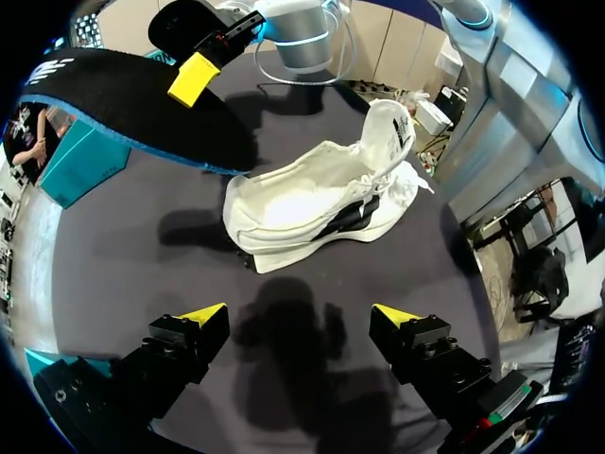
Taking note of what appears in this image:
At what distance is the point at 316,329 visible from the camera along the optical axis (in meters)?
0.22

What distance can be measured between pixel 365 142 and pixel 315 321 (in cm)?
21.7

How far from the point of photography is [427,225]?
295 mm

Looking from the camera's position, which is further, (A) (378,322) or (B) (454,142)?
(B) (454,142)

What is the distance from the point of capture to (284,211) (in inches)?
8.99

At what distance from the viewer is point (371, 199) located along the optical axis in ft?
0.73

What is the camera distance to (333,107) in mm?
416

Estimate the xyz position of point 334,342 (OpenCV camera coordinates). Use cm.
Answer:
(4.1, 13.7, 21.7)

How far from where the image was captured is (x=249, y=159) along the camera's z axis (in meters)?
0.14

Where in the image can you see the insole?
(124,95)

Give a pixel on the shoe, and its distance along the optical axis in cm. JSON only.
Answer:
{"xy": [321, 199], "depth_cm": 26.9}

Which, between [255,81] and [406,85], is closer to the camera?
[255,81]

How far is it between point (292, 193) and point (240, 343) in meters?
0.20

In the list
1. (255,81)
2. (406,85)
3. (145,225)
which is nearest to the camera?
(145,225)

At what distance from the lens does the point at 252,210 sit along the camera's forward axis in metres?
0.17

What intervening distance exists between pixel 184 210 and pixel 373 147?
0.28 metres

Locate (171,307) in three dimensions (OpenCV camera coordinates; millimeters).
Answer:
(-176, 104, 217)

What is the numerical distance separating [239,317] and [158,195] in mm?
255

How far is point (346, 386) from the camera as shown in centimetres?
19.2
